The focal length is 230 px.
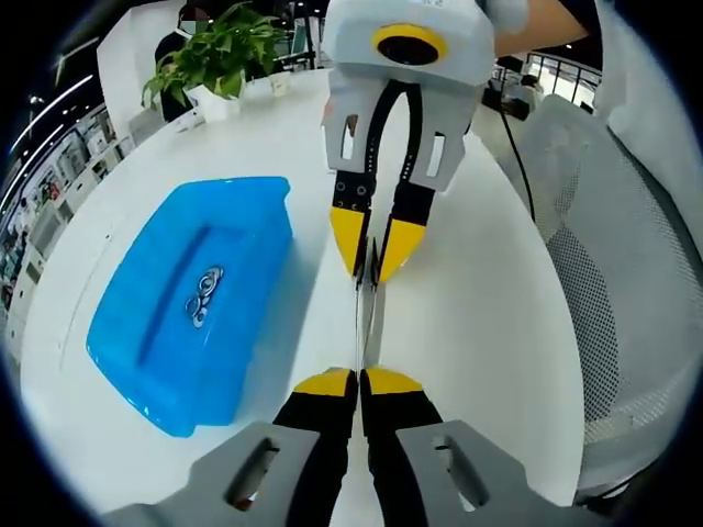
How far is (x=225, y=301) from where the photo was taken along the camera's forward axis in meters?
0.10

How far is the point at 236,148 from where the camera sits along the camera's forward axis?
1.029ft

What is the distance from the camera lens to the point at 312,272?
0.16 metres

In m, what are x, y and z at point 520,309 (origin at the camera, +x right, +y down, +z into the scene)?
(0.124, 0.034, 0.141)

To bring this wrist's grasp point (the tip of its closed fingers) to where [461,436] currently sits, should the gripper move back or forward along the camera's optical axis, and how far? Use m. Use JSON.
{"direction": "back", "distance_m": 0.069}

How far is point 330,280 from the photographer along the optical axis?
0.16m

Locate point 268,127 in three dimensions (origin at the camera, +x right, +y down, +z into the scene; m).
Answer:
(-0.165, -0.258, 0.362)

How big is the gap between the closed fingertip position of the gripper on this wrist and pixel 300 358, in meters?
0.04

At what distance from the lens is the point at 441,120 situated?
0.10 m

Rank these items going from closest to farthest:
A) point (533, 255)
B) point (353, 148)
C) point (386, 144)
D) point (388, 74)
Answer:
1. point (388, 74)
2. point (353, 148)
3. point (533, 255)
4. point (386, 144)

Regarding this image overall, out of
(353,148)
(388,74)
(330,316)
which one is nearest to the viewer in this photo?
(388,74)

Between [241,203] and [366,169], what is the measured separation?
0.354 feet

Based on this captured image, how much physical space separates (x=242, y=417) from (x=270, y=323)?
0.07 m

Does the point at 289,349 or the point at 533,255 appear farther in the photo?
the point at 533,255

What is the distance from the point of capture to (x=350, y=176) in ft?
0.40

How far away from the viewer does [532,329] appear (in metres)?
0.13

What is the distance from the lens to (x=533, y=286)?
0.499 ft

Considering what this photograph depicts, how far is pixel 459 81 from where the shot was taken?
0.234 feet

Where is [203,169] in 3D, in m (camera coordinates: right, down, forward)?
(-0.234, -0.146, 0.281)

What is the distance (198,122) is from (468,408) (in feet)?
2.69

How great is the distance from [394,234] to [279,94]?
726 mm

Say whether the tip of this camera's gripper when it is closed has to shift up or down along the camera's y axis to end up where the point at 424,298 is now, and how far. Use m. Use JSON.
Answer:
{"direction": "up", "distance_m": 0.035}

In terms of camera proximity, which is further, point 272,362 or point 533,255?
point 533,255

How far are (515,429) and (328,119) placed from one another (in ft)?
0.72

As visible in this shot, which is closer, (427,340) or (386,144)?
(427,340)

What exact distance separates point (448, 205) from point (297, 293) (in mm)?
162

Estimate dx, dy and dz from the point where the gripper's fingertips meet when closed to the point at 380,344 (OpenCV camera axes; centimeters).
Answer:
(1.1, -1.1, 1.7)
